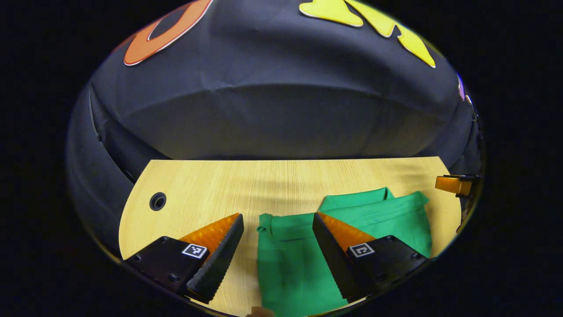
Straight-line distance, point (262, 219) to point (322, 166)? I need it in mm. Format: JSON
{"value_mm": 174}
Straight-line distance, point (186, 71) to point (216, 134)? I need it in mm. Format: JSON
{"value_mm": 156}
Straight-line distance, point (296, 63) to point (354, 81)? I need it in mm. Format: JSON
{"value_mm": 95}
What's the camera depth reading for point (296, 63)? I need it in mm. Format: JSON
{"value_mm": 155}
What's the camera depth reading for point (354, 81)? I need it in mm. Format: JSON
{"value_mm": 164}
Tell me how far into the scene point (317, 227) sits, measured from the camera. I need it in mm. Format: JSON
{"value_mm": 131}
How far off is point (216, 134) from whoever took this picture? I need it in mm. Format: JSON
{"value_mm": 252}
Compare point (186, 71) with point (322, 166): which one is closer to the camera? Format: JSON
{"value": "point (186, 71)"}
